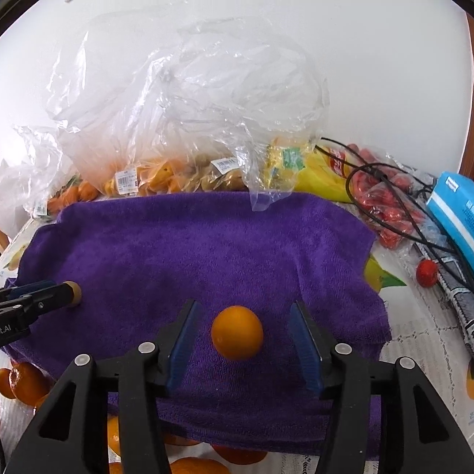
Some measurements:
If the column index for the small red fruit at pixel (427, 270) were accidentally copied from the orange at pixel (237, 330), would it be too large or too small, with columns numbered left to right?
Answer:
too small
Suppose the orange at pixel (237, 330) is pushed on its right side, camera view. Does it slide toward the small red fruit at pixel (427, 270)?
Answer:
no
